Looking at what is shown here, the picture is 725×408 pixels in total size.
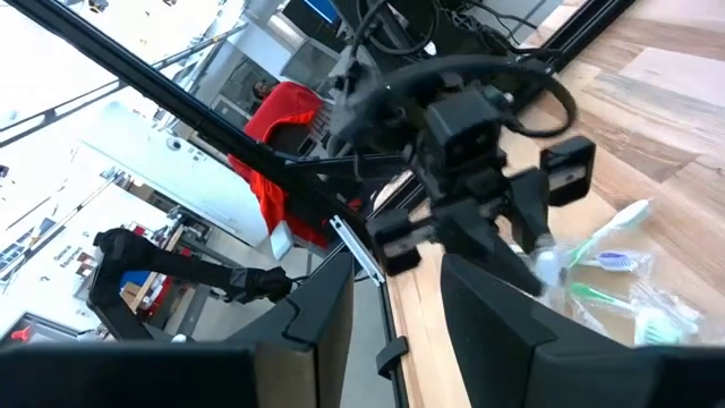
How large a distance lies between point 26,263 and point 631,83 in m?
5.14

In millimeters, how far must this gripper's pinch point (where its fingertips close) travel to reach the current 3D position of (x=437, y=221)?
166

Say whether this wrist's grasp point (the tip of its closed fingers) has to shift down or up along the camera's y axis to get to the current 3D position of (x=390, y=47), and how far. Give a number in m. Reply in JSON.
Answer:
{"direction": "up", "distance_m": 0.181}

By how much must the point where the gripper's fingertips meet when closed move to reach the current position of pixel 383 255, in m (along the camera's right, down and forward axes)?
(0.006, 0.019, 0.174)

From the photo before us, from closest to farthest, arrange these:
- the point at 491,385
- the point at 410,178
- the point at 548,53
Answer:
the point at 491,385, the point at 548,53, the point at 410,178

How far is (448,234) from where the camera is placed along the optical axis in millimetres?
267

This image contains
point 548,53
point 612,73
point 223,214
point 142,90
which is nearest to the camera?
point 612,73

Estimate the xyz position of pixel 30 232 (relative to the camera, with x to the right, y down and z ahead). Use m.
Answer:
(-3.539, 0.286, 3.885)

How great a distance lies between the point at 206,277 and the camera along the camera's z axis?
28.03 inches

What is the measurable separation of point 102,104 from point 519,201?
15.806 ft

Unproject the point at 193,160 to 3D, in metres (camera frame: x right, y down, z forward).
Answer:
(-2.061, -0.556, 4.470)

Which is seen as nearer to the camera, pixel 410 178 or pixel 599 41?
pixel 599 41

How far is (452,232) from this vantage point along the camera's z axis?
26.4 centimetres

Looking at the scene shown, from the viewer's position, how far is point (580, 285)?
0.36m

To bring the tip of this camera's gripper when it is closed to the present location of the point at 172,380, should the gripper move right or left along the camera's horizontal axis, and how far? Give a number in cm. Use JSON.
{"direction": "left", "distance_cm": 2.9}

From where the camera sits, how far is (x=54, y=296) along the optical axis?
387.8cm

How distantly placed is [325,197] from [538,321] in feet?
2.02

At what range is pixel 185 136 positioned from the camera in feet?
14.49

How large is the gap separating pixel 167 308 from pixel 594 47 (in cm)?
419.7

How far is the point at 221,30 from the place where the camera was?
4627mm

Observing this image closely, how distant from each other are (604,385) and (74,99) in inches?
179.97

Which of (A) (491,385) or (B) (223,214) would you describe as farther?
(B) (223,214)

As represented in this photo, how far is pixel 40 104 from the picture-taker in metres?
3.29

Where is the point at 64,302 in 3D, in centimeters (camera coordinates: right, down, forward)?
(-320.1, 103.0, 391.2)

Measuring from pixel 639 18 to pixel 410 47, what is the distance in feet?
1.24

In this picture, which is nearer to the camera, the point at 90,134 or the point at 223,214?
the point at 90,134

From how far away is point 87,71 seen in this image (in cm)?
366.7
